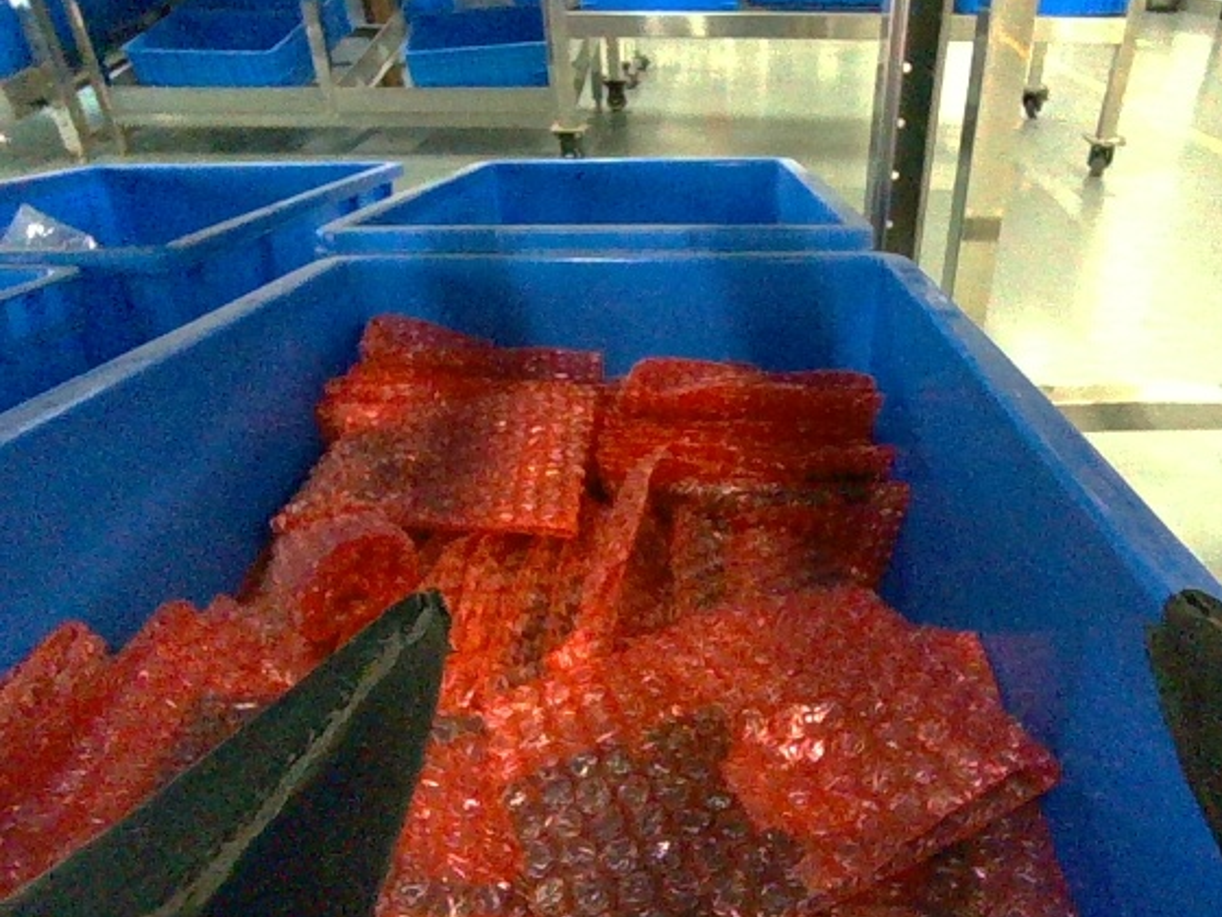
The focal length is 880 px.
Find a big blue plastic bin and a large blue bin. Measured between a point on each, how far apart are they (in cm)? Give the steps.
Big blue plastic bin: pixel (526, 204), depth ≈ 97.0 cm
Large blue bin: pixel (40, 300), depth ≈ 47.7 cm
Gap in the image plane ≈ 23.6 cm
Depth gap = 97.0 - 47.7 = 49.3 cm
Total distance = √(gap in the image plane² + depth gap²) = √(23.6² + 49.3²) = 54.7 cm
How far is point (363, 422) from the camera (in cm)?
45.3
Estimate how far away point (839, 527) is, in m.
0.433
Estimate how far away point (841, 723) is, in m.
0.243
